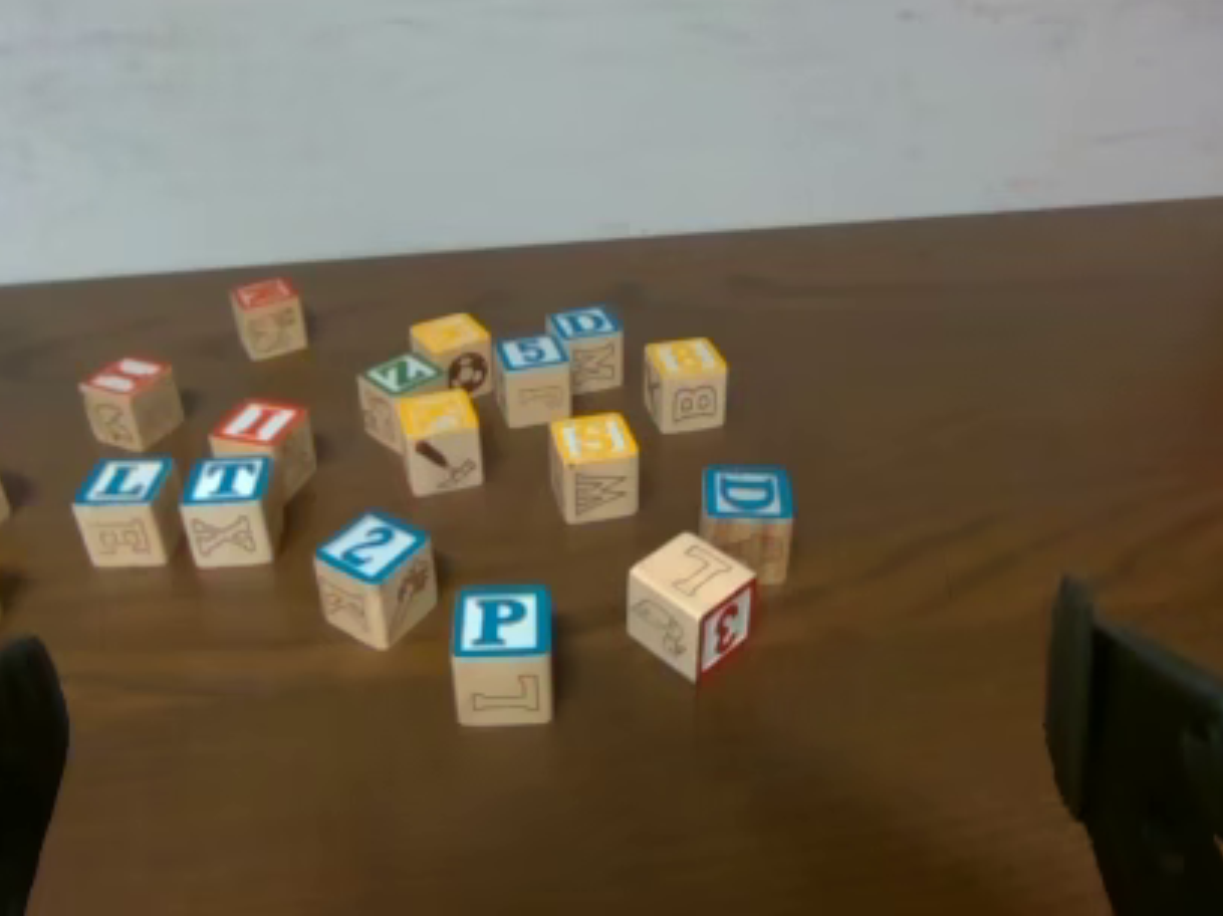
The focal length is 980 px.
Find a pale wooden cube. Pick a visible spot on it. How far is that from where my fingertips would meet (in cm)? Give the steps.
Where the fingertips would meet: at (546, 729), depth ≈ 9.5 cm
Pale wooden cube: at (694, 586), depth ≈ 30.9 cm
Forward = object depth − fingertip depth = 30.9 − 9.5 = 21.4 cm
Right of the fingertips ≈ 4.6 cm
Down from the fingertips ≈ 3.3 cm
Total distance = √(forward² + right² + down²) = √(21.4² + 4.6² + 3.3²) = 22.1 cm
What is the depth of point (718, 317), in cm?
53.0
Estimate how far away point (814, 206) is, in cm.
63.8
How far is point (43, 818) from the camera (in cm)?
8.9
